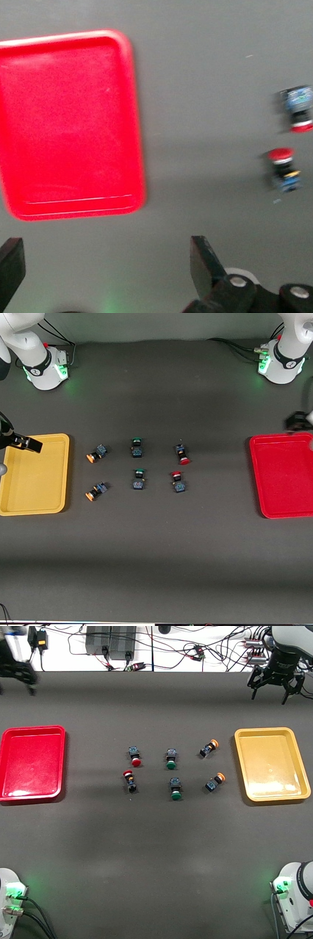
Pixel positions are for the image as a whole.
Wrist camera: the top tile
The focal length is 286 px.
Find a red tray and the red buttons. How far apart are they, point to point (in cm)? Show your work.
Red tray: at (62, 123), depth ≈ 53.1 cm
Red buttons: at (284, 169), depth ≈ 52.5 cm
Difference in the image plane ≈ 42.1 cm
Depth difference = 53.1 - 52.5 = 0.6 cm
Total distance = √(difference in the image plane² + depth difference²) = √(42.1² + 0.6²) = 42.1 cm
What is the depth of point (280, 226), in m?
0.577
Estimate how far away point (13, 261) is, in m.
0.137
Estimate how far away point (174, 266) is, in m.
0.608
